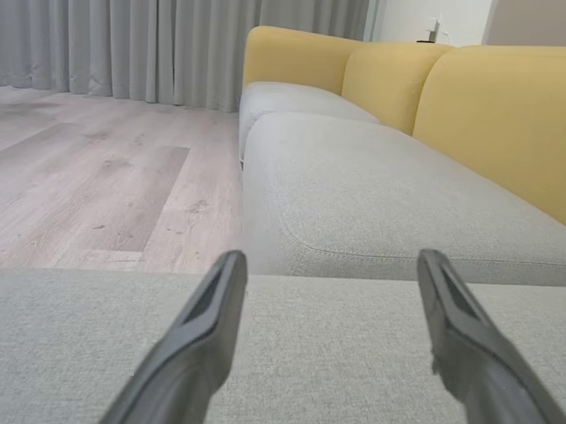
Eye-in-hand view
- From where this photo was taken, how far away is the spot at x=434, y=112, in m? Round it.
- It's roughly 1.45m from the lens.
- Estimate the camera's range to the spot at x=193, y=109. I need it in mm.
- 3481mm from the camera.
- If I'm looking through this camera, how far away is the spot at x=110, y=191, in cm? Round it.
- 159cm or so.
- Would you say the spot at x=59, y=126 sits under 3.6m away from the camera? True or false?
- True.
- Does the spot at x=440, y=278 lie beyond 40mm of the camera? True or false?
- True.
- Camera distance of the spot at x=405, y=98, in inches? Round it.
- Somewhere near 65in.
